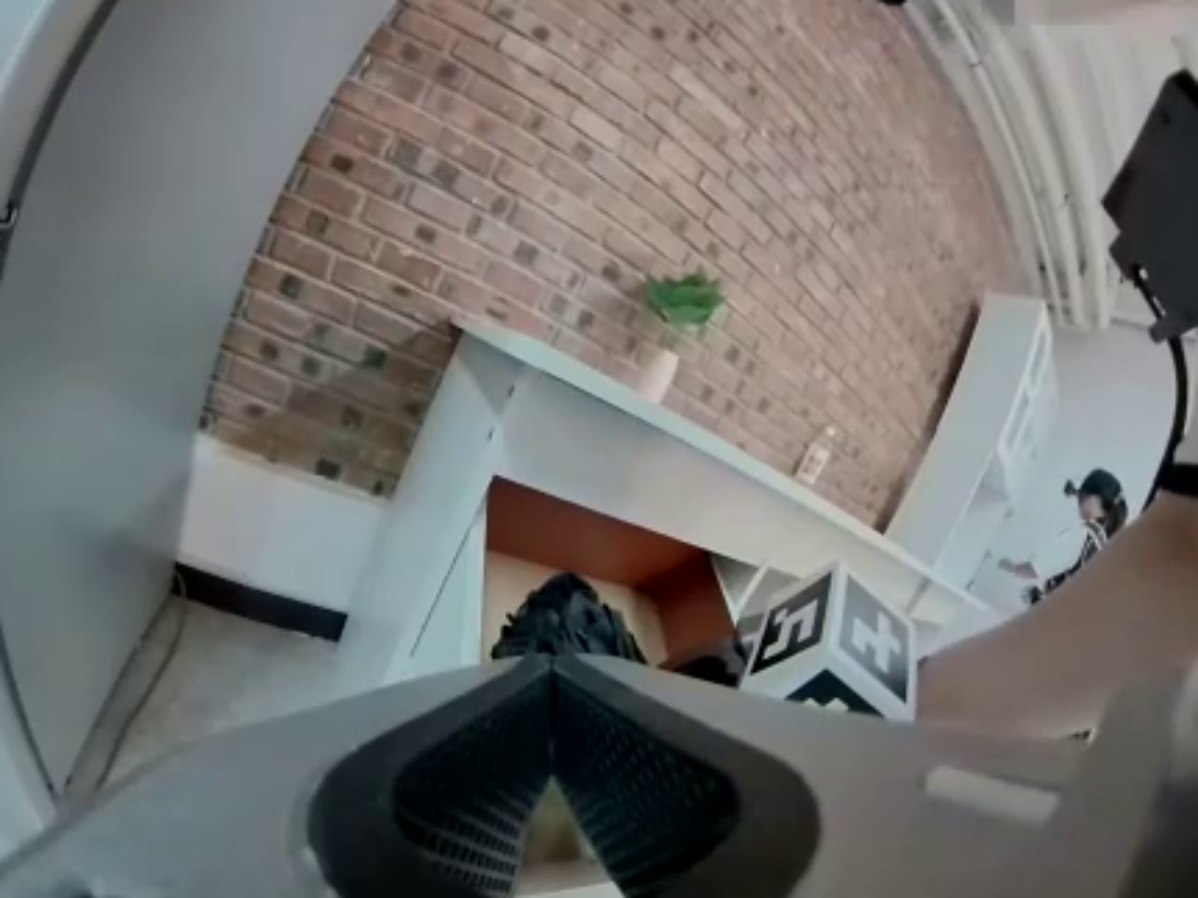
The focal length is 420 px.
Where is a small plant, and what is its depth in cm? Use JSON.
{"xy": [687, 301], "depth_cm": 74.4}
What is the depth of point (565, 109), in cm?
68.7
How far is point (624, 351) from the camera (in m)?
0.908
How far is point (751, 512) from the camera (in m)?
0.378
